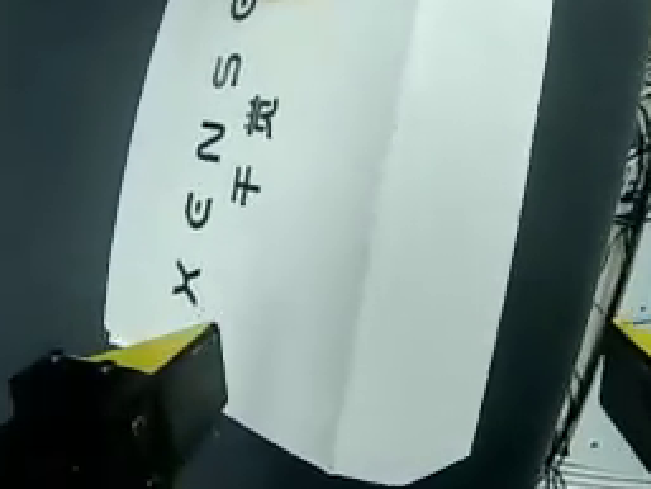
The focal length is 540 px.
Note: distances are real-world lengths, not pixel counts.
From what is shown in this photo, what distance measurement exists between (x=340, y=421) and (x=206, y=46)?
0.486 ft

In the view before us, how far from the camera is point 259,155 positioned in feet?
0.59

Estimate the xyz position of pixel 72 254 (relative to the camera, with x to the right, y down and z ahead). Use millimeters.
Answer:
(-150, 11, 291)

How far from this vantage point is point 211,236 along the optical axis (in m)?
0.19

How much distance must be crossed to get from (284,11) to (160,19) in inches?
5.13

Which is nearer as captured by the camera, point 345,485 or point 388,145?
point 388,145

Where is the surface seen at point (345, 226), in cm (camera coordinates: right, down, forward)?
(0.6, -0.5, 15.6)

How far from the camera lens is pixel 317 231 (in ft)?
0.53

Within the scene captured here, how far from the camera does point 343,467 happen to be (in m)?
0.16

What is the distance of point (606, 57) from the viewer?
0.728ft

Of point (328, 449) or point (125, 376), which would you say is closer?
point (125, 376)

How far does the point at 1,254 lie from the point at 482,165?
30.5 cm

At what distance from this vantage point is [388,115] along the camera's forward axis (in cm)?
14.7

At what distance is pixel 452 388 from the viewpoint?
155 mm

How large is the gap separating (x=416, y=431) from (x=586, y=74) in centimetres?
18.3

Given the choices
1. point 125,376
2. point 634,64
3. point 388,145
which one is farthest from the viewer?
point 634,64

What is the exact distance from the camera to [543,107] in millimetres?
231
